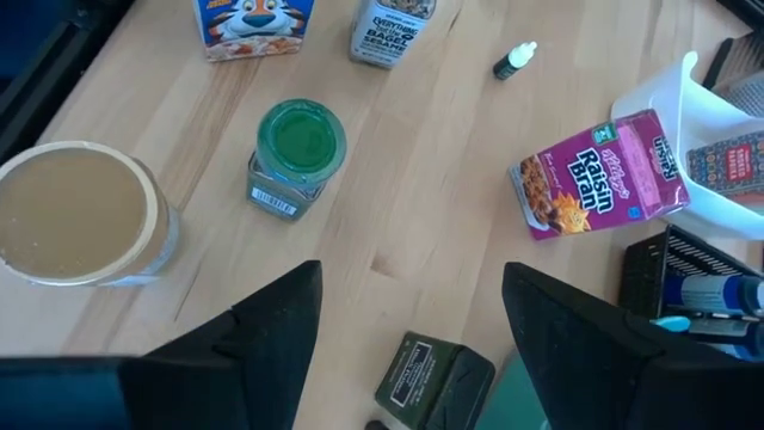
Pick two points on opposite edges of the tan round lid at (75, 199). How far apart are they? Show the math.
Physical size ~ 5.6 cm
Opposite edges: (75, 142), (75, 282)
Apparent size = 282 - 142 = 140 px
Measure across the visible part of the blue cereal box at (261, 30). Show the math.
Physical size ~ 7.2 cm
Opposite edges: (201, 30), (305, 30)
Apparent size = 305 - 201 = 104 px
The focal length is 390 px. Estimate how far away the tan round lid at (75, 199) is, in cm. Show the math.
Distance = focal length * physical size / apparent size = 390 * 5.6 / 140 = 15.6 cm
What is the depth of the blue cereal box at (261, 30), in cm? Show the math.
Distance = focal length * physical size / apparent size = 390 * 7.2 / 104 = 27.0 cm
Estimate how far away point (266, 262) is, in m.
0.278
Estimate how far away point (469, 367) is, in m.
0.230
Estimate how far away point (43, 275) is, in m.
0.145
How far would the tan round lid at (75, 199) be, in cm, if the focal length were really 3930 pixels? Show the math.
Distance = focal length * physical size / apparent size = 3930 * 5.6 / 140 = 157.2 cm
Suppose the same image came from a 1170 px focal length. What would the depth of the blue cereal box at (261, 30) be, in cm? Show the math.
Distance = focal length * physical size / apparent size = 1170 * 7.2 / 104 = 81.0 cm
